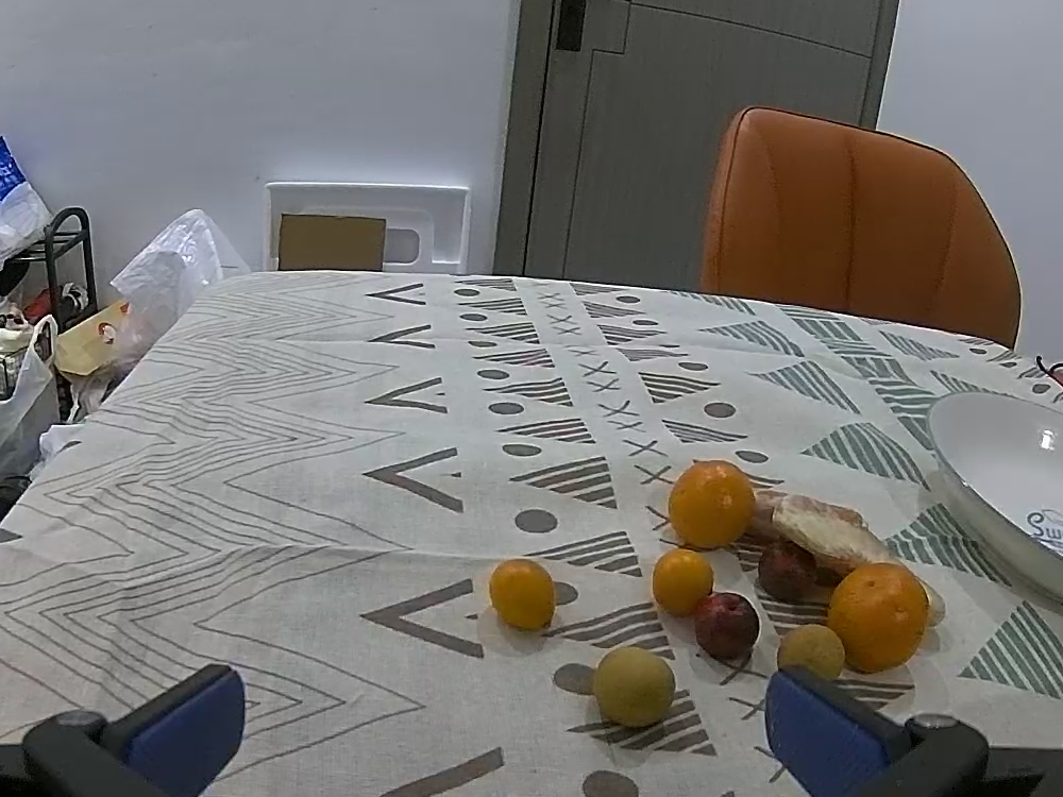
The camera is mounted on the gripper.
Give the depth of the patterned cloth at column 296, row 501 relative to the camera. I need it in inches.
13.2 inches
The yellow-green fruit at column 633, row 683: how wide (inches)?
1.1 inches
